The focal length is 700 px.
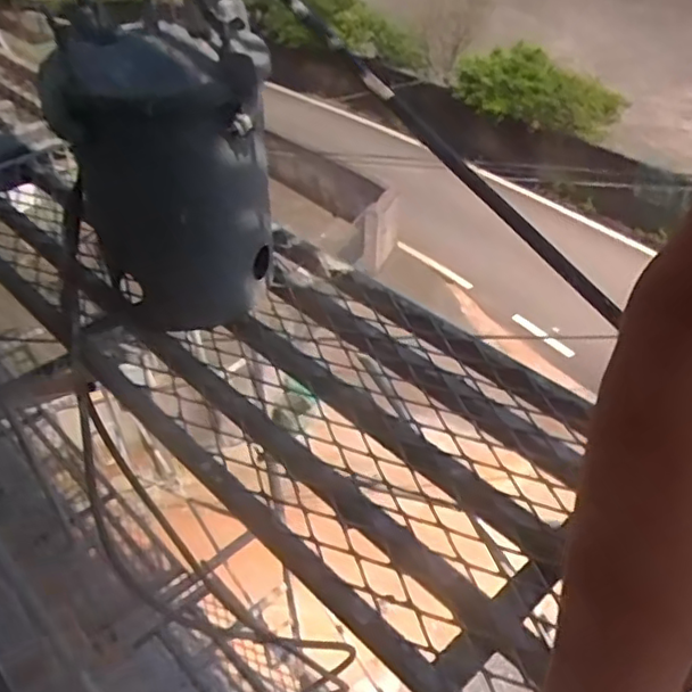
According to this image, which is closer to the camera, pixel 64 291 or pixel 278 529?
pixel 278 529

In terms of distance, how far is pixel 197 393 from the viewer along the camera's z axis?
90.4 centimetres

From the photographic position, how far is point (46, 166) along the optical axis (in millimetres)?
1529

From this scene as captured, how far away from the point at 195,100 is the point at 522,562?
630mm

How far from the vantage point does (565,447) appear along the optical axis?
809 mm

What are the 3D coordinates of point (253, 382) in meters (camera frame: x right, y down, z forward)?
(-0.122, 0.049, 0.915)

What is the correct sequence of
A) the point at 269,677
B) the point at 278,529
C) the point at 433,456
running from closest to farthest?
the point at 278,529
the point at 433,456
the point at 269,677

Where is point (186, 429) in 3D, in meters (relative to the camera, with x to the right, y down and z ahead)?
(-0.197, 0.103, 0.856)

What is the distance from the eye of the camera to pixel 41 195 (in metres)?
1.561

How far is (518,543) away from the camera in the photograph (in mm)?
714

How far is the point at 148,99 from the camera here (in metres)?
0.775

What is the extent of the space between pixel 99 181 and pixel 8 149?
2.791 feet

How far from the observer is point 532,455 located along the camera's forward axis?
0.802 m

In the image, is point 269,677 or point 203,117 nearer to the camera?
point 203,117

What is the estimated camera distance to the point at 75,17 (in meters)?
0.891

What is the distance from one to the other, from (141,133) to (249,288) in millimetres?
287

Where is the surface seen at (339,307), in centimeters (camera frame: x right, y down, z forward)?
(-0.9, -5.7, 103.9)

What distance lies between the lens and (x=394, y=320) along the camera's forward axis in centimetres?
100.3

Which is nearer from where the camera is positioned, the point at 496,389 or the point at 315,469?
the point at 315,469

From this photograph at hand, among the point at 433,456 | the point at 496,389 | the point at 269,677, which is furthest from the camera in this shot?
the point at 269,677

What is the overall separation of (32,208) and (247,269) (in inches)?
33.84

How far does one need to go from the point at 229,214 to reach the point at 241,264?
0.110 m

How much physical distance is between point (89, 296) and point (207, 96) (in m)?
0.441
